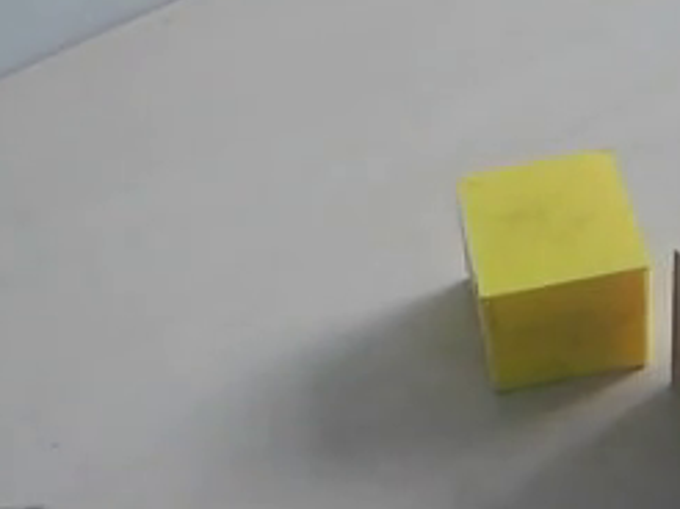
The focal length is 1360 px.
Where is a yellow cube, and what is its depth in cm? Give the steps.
Pixel: (554, 244)
Edge pixels: (541, 160), (579, 376)
Size in the image = √((579 − 541)² + (376 − 160)²) = 219 px
True size ≈ 8.2 cm
Distance from the camera = focal length × true size / size in the image = 1360 × 8.2 / 219 = 50.9 cm
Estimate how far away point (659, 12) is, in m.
0.643
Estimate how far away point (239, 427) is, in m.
0.530
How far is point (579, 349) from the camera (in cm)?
50.4
